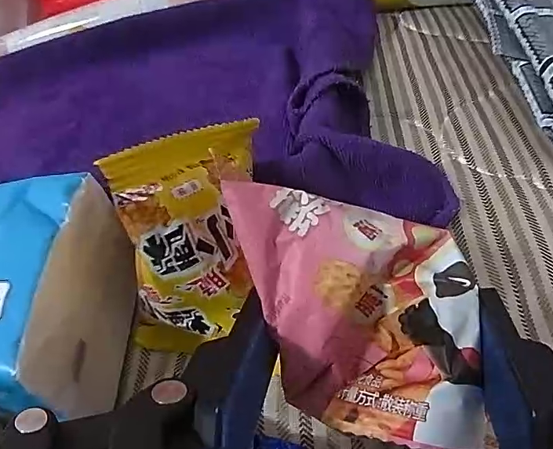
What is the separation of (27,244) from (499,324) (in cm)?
13.9

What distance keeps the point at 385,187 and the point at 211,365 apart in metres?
0.124

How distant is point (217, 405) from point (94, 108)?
0.287 metres

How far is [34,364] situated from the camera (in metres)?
0.125

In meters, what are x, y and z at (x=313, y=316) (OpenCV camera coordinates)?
(0.007, 0.019, 0.100)

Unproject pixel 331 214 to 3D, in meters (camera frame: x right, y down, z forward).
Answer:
(0.012, -0.002, 0.105)

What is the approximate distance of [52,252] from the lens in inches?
5.67

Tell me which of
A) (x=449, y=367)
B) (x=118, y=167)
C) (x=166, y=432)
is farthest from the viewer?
(x=118, y=167)

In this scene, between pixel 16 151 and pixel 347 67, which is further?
pixel 16 151

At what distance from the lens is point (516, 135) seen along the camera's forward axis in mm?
217

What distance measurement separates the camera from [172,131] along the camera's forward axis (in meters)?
0.270

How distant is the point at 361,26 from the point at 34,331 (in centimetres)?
25.5

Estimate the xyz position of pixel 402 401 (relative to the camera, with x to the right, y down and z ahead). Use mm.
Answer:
(24, 37, 92)

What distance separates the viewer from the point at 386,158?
0.613 feet

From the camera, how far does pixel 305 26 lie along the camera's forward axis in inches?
11.00

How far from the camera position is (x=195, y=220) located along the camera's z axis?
13.2cm

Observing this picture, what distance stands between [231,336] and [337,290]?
0.080ft

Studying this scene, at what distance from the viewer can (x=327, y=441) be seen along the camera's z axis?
142mm

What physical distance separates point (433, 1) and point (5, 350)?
349 millimetres

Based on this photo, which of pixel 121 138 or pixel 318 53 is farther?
pixel 121 138

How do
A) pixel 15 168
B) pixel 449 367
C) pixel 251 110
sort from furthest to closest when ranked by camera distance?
pixel 15 168 > pixel 251 110 > pixel 449 367

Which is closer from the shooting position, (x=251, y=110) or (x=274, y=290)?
(x=274, y=290)

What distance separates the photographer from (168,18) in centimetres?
33.6
